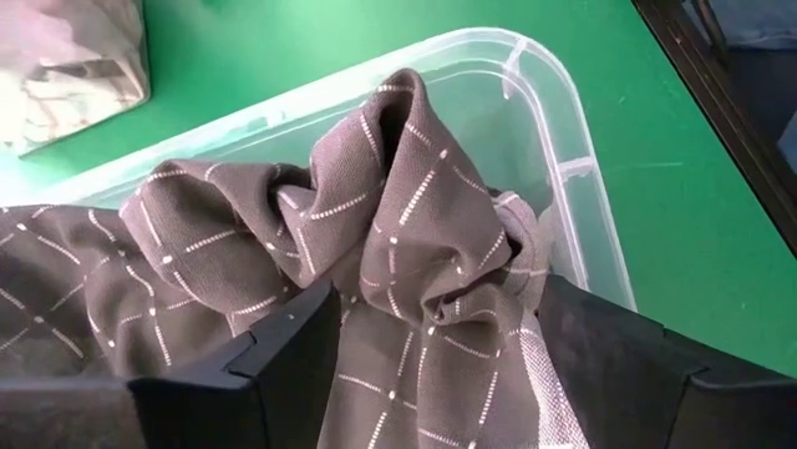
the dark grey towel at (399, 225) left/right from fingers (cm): 1.1 to the left
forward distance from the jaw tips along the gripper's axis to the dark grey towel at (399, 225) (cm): 2.5
